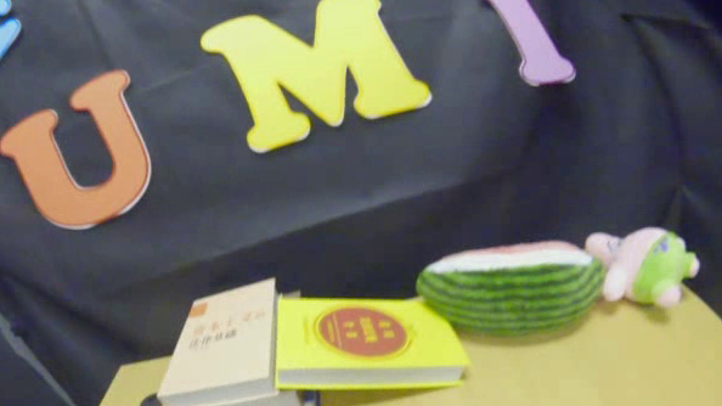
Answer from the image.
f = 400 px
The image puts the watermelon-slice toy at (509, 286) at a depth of 53cm.
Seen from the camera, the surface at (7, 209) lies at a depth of 59cm.
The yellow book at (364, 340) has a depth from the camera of 50cm.
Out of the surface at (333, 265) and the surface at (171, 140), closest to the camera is the surface at (171, 140).
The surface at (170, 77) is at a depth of 61cm.
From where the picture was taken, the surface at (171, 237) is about 68cm away.
